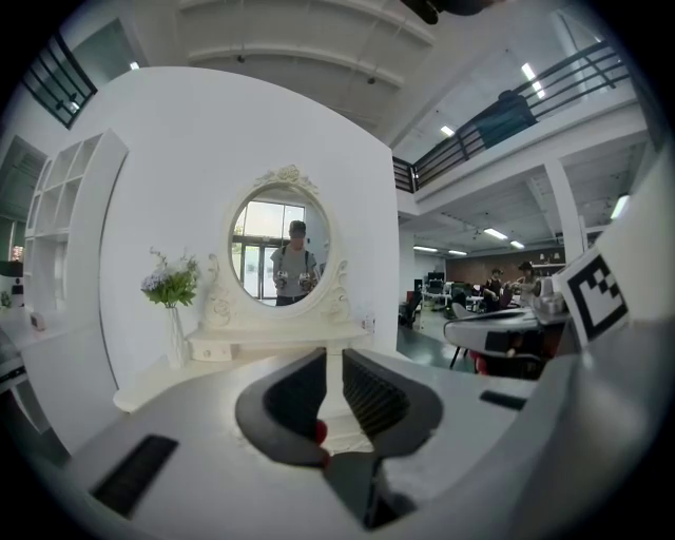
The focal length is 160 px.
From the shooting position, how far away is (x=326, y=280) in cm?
74.3

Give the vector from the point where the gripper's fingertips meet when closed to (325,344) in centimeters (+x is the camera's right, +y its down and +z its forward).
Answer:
(-5.8, 25.9, 51.5)

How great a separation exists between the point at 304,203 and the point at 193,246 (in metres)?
0.549

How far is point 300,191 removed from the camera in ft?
2.345

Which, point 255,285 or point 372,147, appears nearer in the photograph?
point 255,285

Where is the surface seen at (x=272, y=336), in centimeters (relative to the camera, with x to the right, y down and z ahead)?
(-25.6, 26.9, 57.9)

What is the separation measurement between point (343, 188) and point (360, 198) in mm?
110

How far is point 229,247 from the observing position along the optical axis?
600 mm

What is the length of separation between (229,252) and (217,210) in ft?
0.666

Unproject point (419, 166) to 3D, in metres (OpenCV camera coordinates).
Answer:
(2.082, -2.633, 3.372)

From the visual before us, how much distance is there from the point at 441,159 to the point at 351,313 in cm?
417.2

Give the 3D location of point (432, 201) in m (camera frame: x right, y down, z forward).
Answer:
(2.096, -1.483, 3.036)

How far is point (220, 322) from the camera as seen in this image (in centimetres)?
56.6

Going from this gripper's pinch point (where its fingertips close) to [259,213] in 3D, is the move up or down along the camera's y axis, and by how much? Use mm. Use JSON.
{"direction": "up", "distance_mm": 313}

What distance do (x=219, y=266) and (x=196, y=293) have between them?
0.531 ft

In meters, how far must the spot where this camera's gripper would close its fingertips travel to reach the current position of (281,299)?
0.636

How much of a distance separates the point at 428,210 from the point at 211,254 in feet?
12.681

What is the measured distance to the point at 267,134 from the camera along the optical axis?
0.655m

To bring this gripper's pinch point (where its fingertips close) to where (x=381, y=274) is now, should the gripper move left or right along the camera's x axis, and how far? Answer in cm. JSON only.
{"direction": "right", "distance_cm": 23.6}

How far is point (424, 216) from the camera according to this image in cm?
340.6

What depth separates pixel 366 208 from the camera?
846 millimetres

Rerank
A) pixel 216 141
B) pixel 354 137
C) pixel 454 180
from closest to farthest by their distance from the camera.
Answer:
pixel 216 141
pixel 354 137
pixel 454 180

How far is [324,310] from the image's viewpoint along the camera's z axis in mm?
730

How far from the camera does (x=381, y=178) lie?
2.968 ft

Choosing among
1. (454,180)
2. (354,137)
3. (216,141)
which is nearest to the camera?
(216,141)

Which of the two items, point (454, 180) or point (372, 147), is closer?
point (372, 147)

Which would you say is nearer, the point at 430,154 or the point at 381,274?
the point at 381,274
